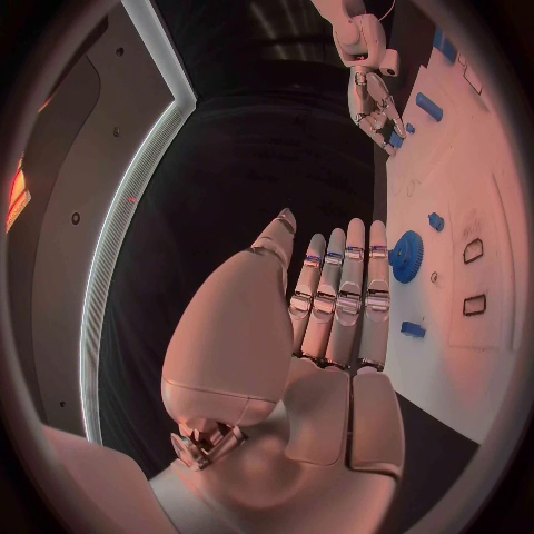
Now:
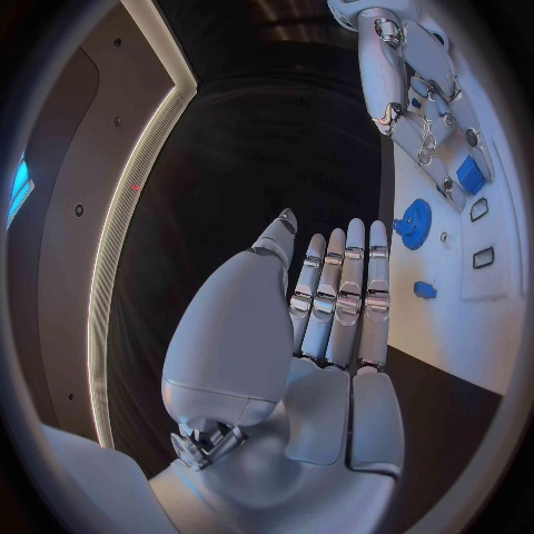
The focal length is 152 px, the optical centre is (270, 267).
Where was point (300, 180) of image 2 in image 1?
[294, 201]
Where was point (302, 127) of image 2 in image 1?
[297, 147]
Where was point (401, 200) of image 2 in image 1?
[392, 229]
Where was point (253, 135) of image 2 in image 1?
[248, 153]
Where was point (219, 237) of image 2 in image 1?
[213, 256]
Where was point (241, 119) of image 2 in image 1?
[238, 137]
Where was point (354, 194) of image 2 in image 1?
[347, 215]
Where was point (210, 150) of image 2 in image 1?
[207, 167]
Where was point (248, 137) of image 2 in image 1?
[244, 155]
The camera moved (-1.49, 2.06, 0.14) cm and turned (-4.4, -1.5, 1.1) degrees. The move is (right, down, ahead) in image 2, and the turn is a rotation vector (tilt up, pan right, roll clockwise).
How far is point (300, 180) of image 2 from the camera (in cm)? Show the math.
Same point in image 1: (294, 201)
Lens distortion: too large to triangulate
Estimated depth ≈ 60.0 cm
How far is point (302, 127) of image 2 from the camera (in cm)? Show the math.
Same point in image 1: (297, 147)
Lens distortion: too large to triangulate
Estimated depth ≈ 63.1 cm
